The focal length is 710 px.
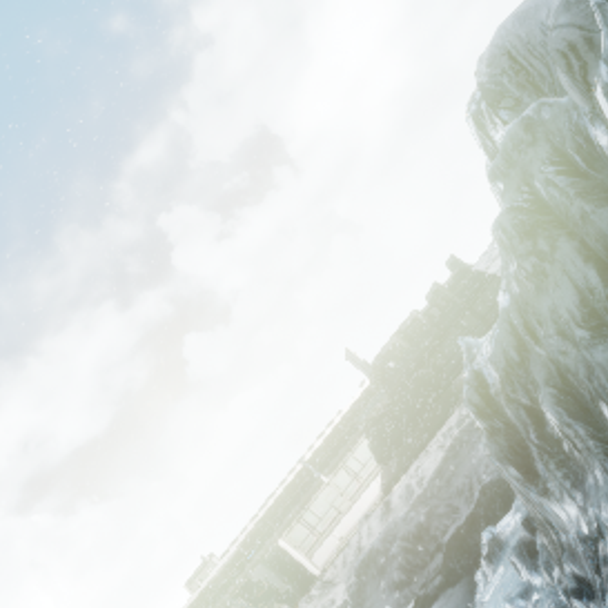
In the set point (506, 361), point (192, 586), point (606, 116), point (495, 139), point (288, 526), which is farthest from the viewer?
point (192, 586)

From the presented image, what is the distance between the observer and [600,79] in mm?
5045

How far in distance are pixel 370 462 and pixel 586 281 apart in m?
32.4

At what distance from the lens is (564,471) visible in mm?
5851

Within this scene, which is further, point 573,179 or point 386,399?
point 386,399

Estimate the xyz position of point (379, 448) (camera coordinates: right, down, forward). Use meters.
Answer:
(3.94, 7.78, 37.19)

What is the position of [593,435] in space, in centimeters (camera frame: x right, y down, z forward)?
(218, 103, 548)

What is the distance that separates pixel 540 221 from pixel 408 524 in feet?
53.0

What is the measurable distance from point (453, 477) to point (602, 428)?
16.5 m

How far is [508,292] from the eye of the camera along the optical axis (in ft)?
21.9

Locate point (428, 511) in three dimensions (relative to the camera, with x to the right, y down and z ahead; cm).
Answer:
(361, 611, 2047)

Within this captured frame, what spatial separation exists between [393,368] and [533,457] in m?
32.4

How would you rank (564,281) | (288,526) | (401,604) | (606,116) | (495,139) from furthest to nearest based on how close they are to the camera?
(288,526)
(401,604)
(495,139)
(564,281)
(606,116)

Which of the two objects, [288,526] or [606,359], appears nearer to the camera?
[606,359]

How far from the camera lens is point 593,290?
18.8 ft

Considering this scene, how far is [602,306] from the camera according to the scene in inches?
220

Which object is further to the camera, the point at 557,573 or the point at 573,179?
the point at 557,573

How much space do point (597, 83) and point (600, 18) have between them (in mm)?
411

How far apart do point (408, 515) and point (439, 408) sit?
1712 cm

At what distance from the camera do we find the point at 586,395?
5586mm

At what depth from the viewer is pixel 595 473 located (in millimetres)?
5496

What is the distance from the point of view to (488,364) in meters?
6.57

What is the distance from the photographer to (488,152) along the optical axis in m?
9.00
